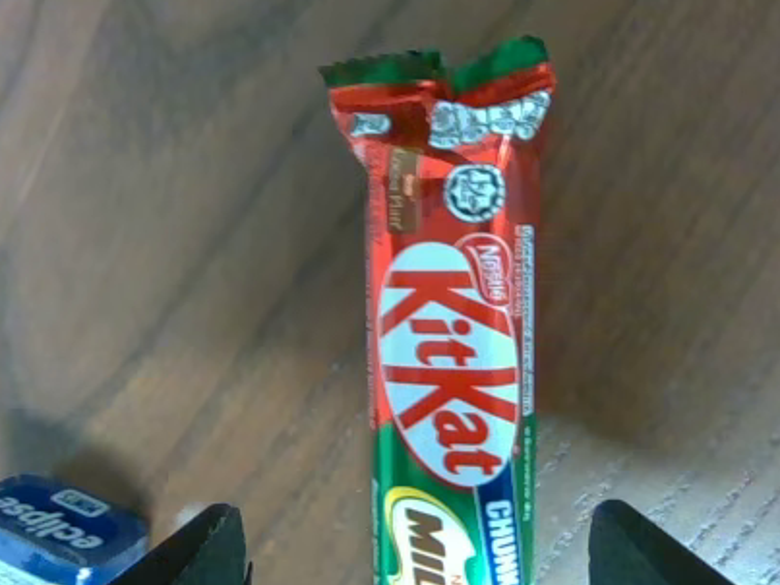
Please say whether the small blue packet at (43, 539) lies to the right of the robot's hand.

No

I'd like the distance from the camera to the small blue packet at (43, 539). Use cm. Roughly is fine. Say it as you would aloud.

Thirteen centimetres

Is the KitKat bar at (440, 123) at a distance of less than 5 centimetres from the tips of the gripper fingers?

No

